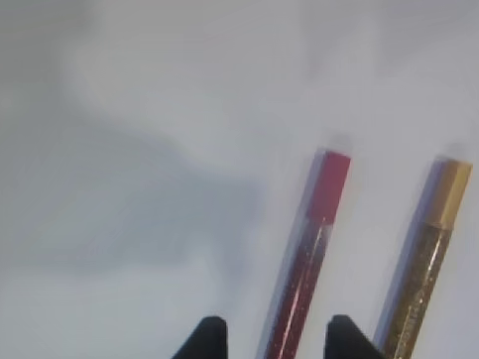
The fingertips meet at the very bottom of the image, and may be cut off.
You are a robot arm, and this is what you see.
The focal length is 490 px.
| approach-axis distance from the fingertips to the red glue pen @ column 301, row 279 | 100 mm |
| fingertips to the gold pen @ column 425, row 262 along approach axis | 101 mm |
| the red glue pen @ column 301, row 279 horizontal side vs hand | right |
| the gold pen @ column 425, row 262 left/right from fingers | right by 69 mm |
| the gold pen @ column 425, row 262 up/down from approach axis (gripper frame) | down by 25 mm |
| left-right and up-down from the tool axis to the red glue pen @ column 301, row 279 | right by 13 mm / down by 33 mm |
